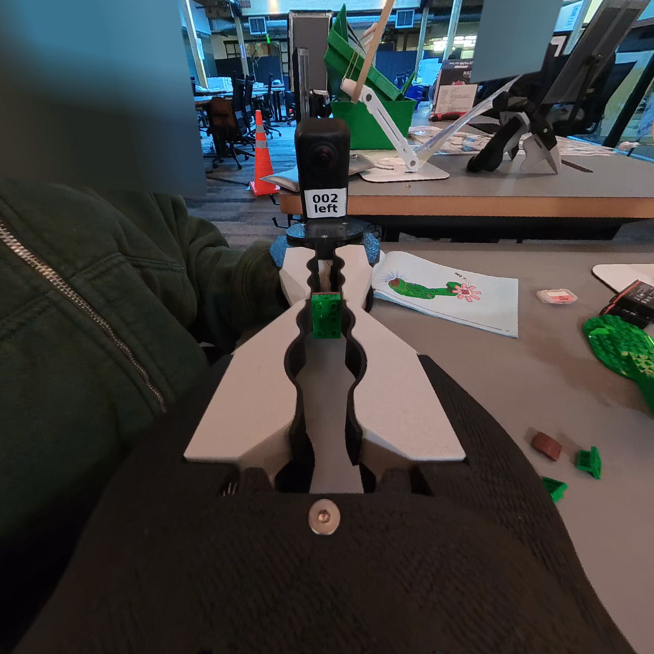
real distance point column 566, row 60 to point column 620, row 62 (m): 3.404
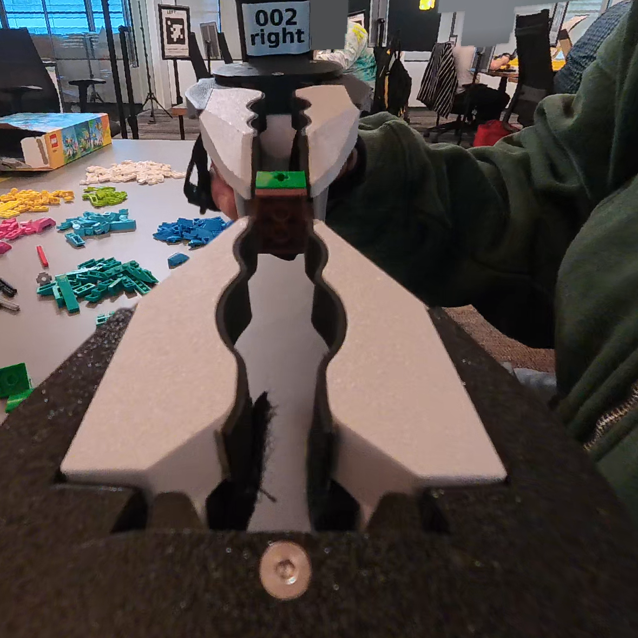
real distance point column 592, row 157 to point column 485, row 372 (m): 0.269
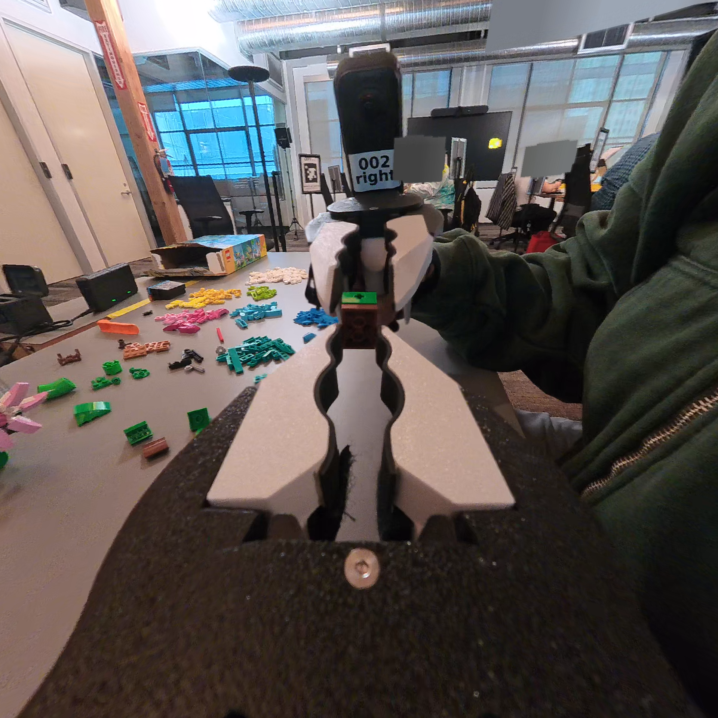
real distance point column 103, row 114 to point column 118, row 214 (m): 1.179
